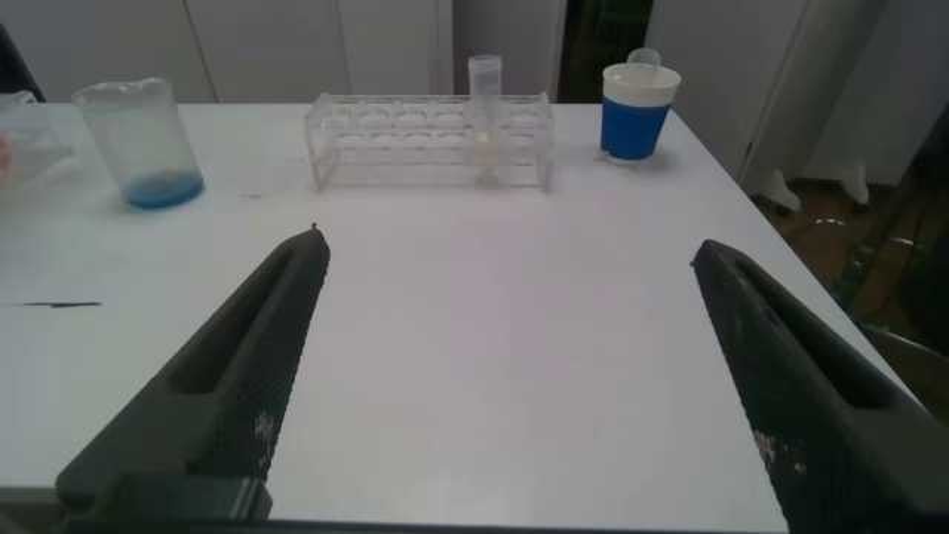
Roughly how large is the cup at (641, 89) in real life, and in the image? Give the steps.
Real size ≈ 11.4 cm
Edge pixels: (638, 158), (643, 49)
Size in pixels = √((643 - 638)² + (158 - 49)²) = 109 px
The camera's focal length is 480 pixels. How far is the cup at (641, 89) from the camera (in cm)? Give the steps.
Distance = focal length × real size / size in pixels = 480 × 11.4 / 109 = 50.2 cm
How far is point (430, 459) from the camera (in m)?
0.27
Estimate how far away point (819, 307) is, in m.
0.35
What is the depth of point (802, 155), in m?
1.74
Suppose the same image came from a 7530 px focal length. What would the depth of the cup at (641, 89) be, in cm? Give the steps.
Distance = focal length × real size / size in pixels = 7530 × 11.4 / 109 = 787.5 cm
